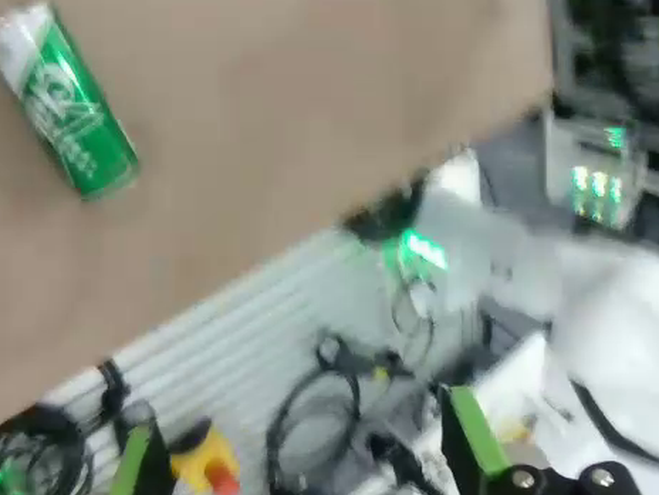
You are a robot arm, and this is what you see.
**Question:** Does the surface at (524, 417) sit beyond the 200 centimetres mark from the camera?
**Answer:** No.

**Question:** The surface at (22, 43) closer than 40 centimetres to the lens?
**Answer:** Yes.

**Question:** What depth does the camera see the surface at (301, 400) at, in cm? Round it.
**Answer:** I'd say 80 centimetres.

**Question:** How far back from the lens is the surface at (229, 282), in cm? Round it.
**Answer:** It's roughly 47 centimetres from the lens.

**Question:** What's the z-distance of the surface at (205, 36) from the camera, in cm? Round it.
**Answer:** It's 37 centimetres away.

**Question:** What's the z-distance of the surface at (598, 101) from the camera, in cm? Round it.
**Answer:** 247 centimetres from the camera.

